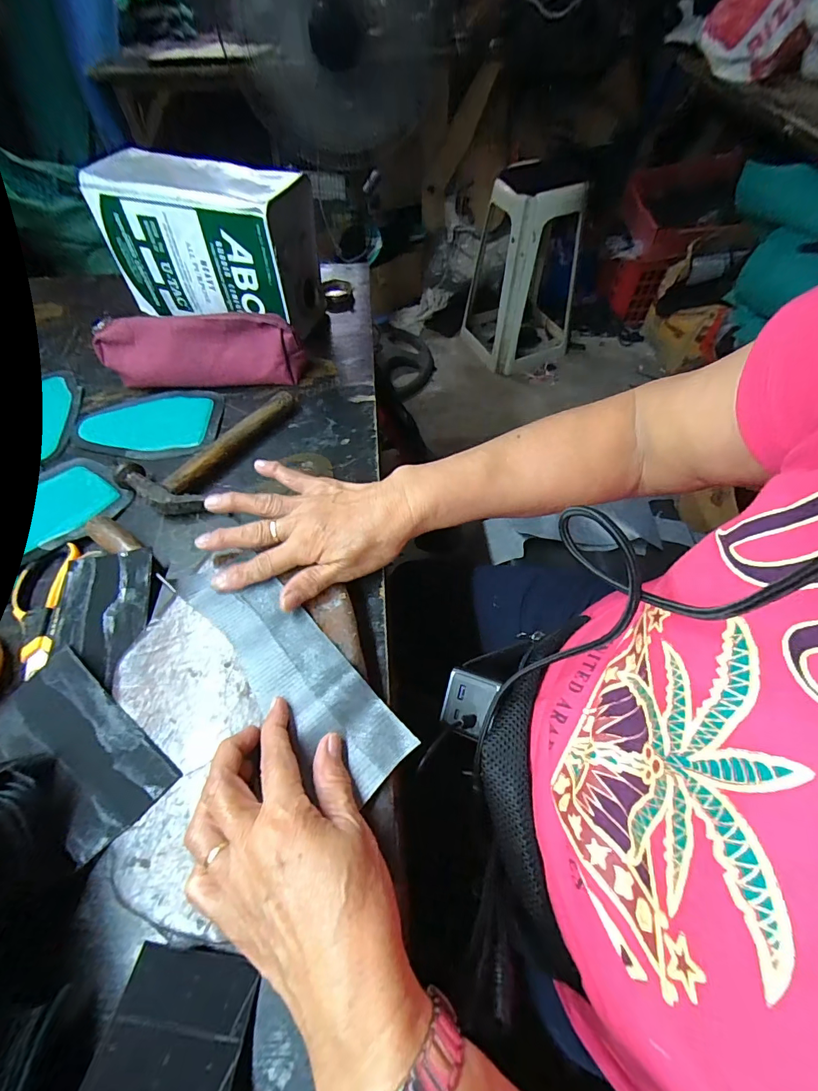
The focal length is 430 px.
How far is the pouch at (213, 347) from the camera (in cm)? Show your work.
Edges: (96, 357), (305, 350)
Physical size parallel to the image plane ≈ 24.2 cm
Size in pixels = √((305 - 96)² + (357 - 350)²) = 209 px
Depth = focal length × physical size / size in pixels = 430 × 24.2 / 209 = 49.8 cm
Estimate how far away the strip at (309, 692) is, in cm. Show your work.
Edges: (197, 570), (384, 783)
Physical size parallel to the image plane ≈ 20.5 cm
Size in pixels = √((384 - 197)² + (783 - 570)²) = 283 px
Depth = focal length × physical size / size in pixels = 430 × 20.5 / 283 = 31.1 cm
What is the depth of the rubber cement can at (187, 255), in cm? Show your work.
Edges: (83, 198), (316, 232)
Physical size parallel to the image plane ≈ 29.6 cm
Size in pixels = √((316 - 83)² + (232 - 198)²) = 235 px
Depth = focal length × physical size / size in pixels = 430 × 29.6 / 235 = 54.2 cm
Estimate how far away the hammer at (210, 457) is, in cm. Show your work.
Edges: (119, 484), (297, 402)
Physical size parallel to the image plane ≈ 20.5 cm
Size in pixels = √((297 - 119)² + (484 - 402)²) = 196 px
Depth = focal length × physical size / size in pixels = 430 × 20.5 / 196 = 45.0 cm
